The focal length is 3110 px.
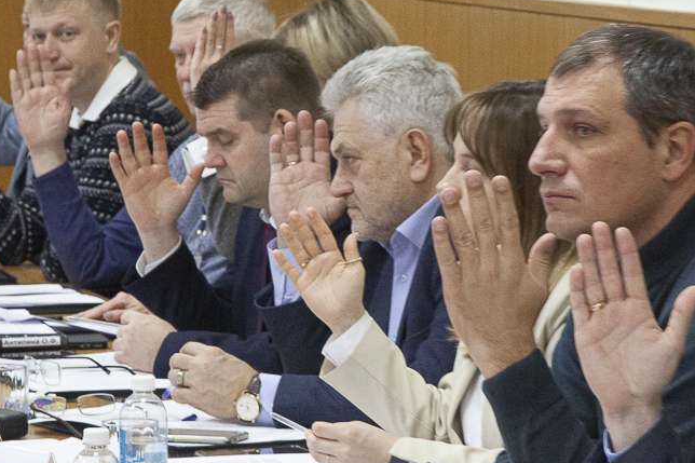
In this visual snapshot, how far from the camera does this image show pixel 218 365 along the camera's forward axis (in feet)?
16.1

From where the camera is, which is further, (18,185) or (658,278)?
(18,185)

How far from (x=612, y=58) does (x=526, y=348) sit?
0.61 meters

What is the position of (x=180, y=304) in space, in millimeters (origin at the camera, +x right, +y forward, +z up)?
(-364, 6805, -160)

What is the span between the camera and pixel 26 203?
27.9ft

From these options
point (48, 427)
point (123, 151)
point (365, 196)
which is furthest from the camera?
point (123, 151)

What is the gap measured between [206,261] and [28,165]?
1633mm

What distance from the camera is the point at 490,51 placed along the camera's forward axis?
8.57 meters

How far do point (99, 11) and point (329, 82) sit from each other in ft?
10.3

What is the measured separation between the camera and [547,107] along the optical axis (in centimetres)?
405

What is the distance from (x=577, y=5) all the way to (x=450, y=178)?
282 cm

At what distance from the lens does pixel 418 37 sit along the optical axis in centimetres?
951

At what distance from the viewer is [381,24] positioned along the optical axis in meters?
7.57

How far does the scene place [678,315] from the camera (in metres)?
3.15

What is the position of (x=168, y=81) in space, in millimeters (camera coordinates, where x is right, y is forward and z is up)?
(-783, 13661, 657)

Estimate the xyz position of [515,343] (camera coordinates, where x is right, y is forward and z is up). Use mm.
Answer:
(189, 3503, -126)

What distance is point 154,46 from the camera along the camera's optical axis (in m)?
13.5

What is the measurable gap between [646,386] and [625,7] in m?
4.22

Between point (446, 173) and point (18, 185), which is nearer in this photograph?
point (446, 173)

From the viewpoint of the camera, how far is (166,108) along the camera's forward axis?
8.60 m

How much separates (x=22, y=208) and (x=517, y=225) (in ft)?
15.8

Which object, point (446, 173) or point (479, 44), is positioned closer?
point (446, 173)

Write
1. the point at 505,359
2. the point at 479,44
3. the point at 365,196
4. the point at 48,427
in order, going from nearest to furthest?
the point at 505,359 < the point at 48,427 < the point at 365,196 < the point at 479,44
